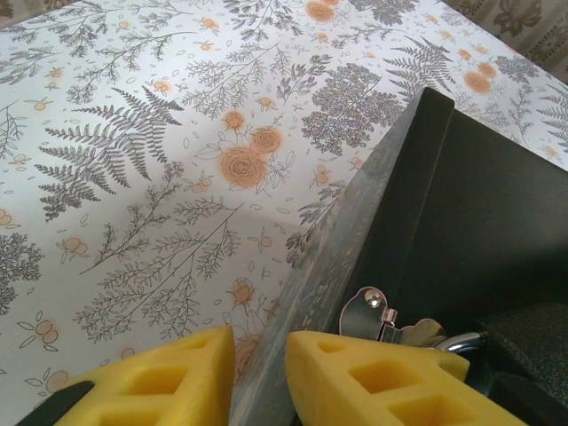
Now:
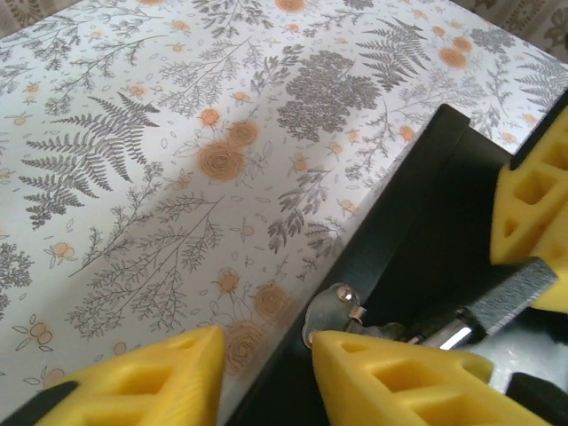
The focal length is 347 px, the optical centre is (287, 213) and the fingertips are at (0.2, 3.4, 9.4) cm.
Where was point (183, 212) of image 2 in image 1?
[201, 216]
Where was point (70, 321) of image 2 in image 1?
[78, 321]
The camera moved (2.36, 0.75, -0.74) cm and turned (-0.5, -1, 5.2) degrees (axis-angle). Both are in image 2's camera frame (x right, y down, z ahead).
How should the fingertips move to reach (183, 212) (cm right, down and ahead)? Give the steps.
Same point in image 1: (201, 216)
Lens distortion: small
Without the rotation = (201, 216) rotated by (0.5, 1, -5.2) degrees = (208, 220)
Parallax in x = 208 - 183 = 25 px
Pixels from centre = 208 - 287 = -79 px
Depth = (focal length × move right - pixels from centre × move ahead) / parallax = (347 × 2.36 - (-79) × (-0.74)) / 25 = (818.92 - 58.46) / 25 = 760.46 / 25 = 30.4 cm
Right of the camera = (x - centre x) × depth / focal length = (183 - 287) × 30.4 / 347 = -9.1 cm
Down from the camera = (y - centre y) × depth / focal length = (212 - 213) × 30.4 / 347 = -0.1 cm
From the fingertips = (right, down, depth) - fingertips = (-9.1, -0.1, 30.4) - (0.2, 3.4, 9.4) = (-9.3, -3.5, 21.0) cm
Between the fingers? no
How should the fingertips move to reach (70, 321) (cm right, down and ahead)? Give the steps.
Same point in image 1: (78, 321)
Lens distortion: small
Without the rotation = (78, 321) rotated by (0.5, 1, -5.2) degrees = (97, 335)
Parallax in x = 97 - 70 = 27 px
Pixels from centre = 97 - 287 = -190 px
Depth = (focal length × move right - pixels from centre × move ahead) / parallax = (347 × 2.36 - (-190) × (-0.74)) / 27 = (818.92 - 140.6) / 27 = 678.32 / 27 = 25.1 cm
Right of the camera ≈ -15.9 cm
Down from the camera ≈ 7.9 cm
From the fingertips = (right, down, depth) - fingertips = (-15.9, 7.9, 25.1) - (0.2, 3.4, 9.4) = (-16.1, 4.5, 15.7) cm
Between the fingers? no
